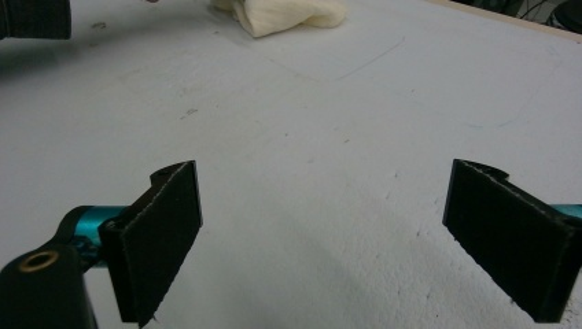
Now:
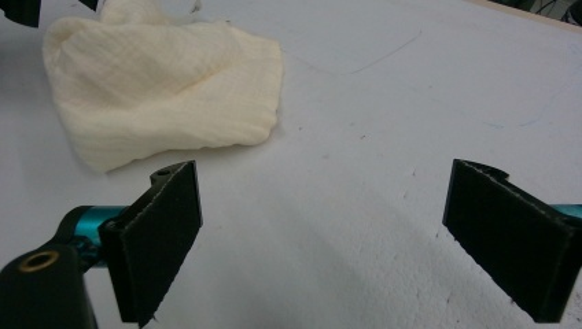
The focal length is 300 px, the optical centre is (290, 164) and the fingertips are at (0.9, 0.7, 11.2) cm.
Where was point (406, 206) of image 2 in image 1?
[389, 206]
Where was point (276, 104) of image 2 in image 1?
[263, 112]
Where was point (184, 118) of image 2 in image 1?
[173, 125]
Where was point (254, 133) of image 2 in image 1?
[242, 139]
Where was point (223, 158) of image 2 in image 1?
[211, 164]
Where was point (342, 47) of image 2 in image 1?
[327, 54]
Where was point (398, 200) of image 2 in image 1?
[381, 201]
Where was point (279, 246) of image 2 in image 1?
[265, 247]
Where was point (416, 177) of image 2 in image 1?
[398, 178]
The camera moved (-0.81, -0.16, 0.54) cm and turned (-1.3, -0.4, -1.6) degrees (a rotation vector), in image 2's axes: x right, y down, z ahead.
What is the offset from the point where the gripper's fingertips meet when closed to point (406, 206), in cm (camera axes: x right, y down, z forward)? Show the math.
Match in image 1: (389, 206)
Lens distortion: small, but the shift is too small to rely on once the turn is undone
Depth by eye ≈ 17.0 cm
Right of the camera = (x - centre x) × depth / focal length = (406 - 290) × 17.0 / 300 = 6.6 cm
Down from the camera = (y - centre y) × depth / focal length = (206 - 164) × 17.0 / 300 = 2.4 cm
Offset = (right, down, depth) - fingertips = (6.6, 2.4, 17.0) - (0.9, 0.7, 11.2) = (5.7, 1.7, 5.8) cm
Is that point where the fingertips would close? no
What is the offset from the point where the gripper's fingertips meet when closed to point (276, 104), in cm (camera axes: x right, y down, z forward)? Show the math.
Match in image 1: (263, 112)
Lens distortion: small
Corrected for the turn = (263, 112) rotated by (1.3, 0.4, 1.6) degrees = (267, 104)
Shift in x = 267 - 276 = -9 px, too small to triangulate
Depth by eye ≈ 21.9 cm
Right of the camera = (x - centre x) × depth / focal length = (276 - 290) × 21.9 / 300 = -1.0 cm
Down from the camera = (y - centre y) × depth / focal length = (104 - 164) × 21.9 / 300 = -4.4 cm
Offset = (right, down, depth) - fingertips = (-1.0, -4.4, 21.9) - (0.9, 0.7, 11.2) = (-1.9, -5.1, 10.7) cm
Is that point where the fingertips would close? no
